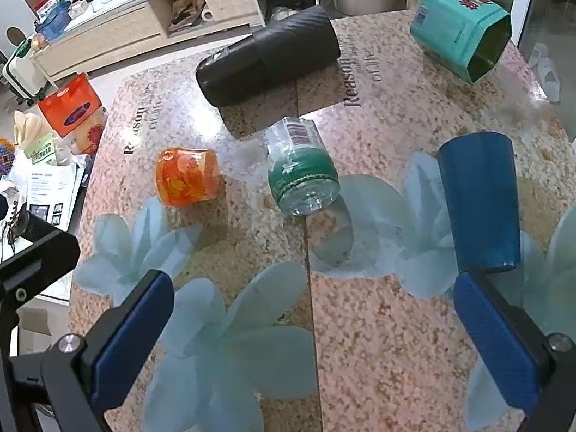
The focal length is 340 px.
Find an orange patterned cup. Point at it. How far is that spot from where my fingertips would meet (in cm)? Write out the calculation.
Where the fingertips would meet: pixel (318, 267), depth ≈ 12.9 cm
Orange patterned cup: pixel (186, 174), depth ≈ 31.8 cm
Ahead = object depth - fingertip depth = 31.8 - 12.9 = 18.9 cm
Right of the fingertips ≈ -13.0 cm
Down from the fingertips ≈ -3.7 cm
Straight-line distance = √(ahead² + right² + down²) = √(18.9² + (-13.0)² + (-3.7)²) = 23.2 cm
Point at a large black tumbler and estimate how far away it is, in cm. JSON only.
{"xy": [301, 44], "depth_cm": 37.6}
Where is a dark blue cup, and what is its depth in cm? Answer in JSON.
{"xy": [477, 164], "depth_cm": 25.7}
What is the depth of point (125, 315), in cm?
8.0
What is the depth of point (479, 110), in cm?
36.2
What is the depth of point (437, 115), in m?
0.368
